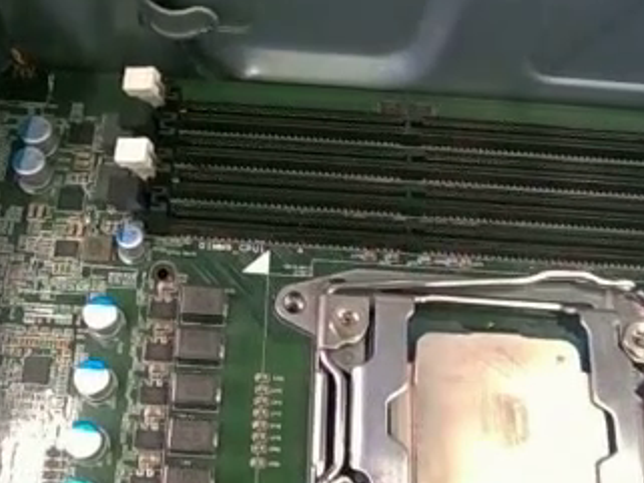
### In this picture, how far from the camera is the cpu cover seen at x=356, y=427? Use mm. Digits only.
177

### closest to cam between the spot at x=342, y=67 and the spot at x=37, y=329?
spot at x=37, y=329

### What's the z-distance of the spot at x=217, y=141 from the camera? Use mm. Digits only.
202

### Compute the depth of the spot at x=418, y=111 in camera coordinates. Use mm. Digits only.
214

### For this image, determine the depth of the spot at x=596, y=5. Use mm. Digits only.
190

